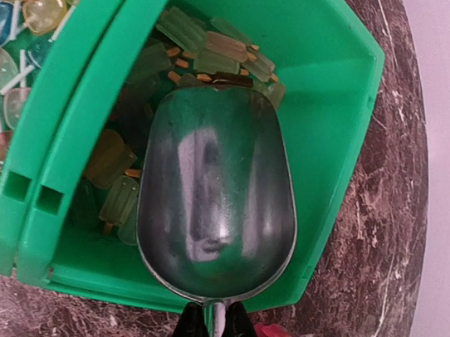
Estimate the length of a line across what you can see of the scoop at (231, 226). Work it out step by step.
Physical span: about 5.9 cm
Edge pixels: (137, 223), (295, 229)
Apparent span = sqrt((295 - 137)^2 + (229 - 223)^2) = 158 px
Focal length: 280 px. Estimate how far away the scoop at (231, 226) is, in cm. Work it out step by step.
Depth = focal length * physical span / apparent span = 280 * 5.9 / 158 = 10.5 cm
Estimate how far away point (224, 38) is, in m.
0.149
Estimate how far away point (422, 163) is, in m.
0.334
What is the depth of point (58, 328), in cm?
14.5
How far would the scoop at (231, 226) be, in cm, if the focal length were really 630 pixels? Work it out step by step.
Depth = focal length * physical span / apparent span = 630 * 5.9 / 158 = 23.5 cm
